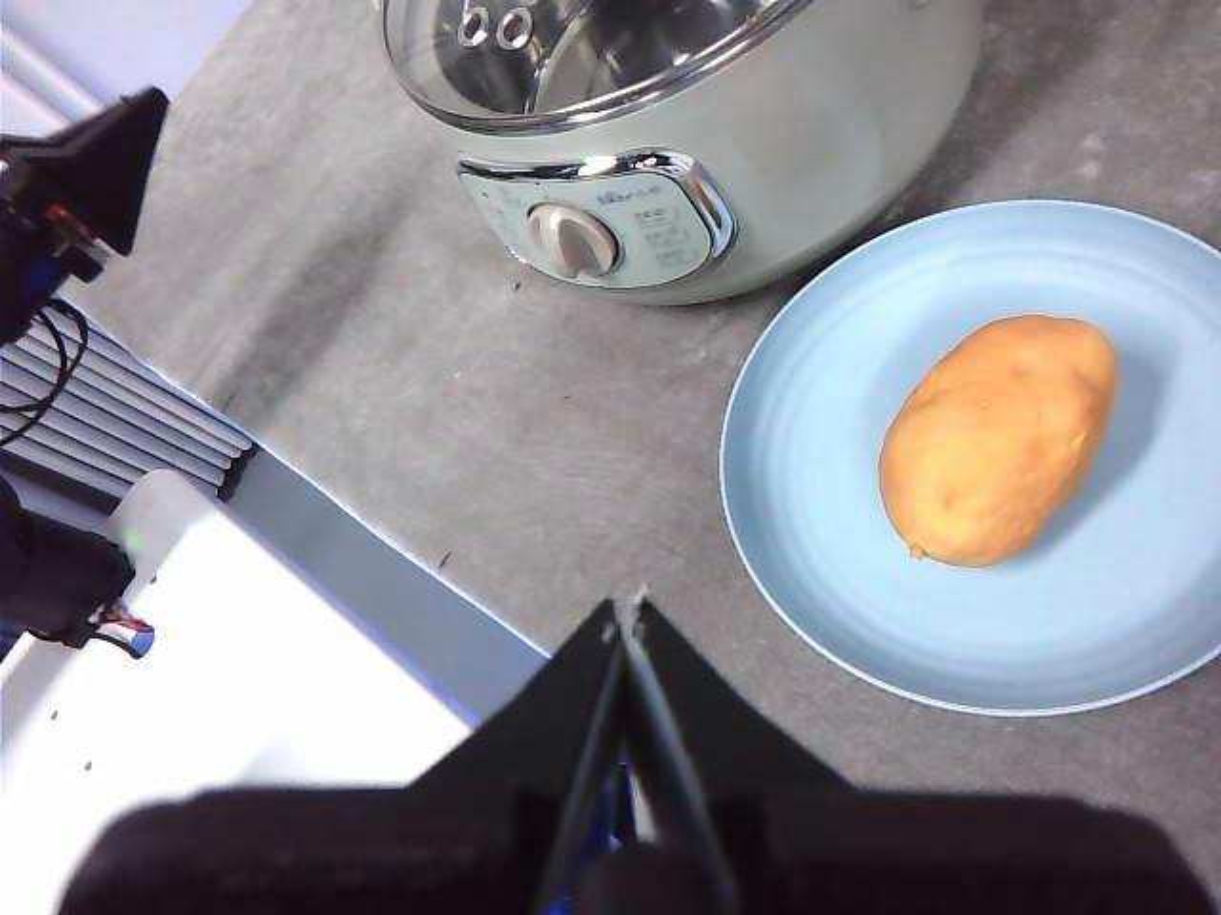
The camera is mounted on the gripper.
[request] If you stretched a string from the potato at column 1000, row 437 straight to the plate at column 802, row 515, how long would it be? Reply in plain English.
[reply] A straight line from the potato to the plate would be 94 mm long.
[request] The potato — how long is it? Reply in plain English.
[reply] In real life, the potato is about 94 mm long.
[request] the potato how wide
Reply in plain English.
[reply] To grasp the potato, the gripper must open about 60 mm.
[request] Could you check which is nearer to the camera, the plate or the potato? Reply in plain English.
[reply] Between the plate and the potato, the one that comes first in depth is the potato.
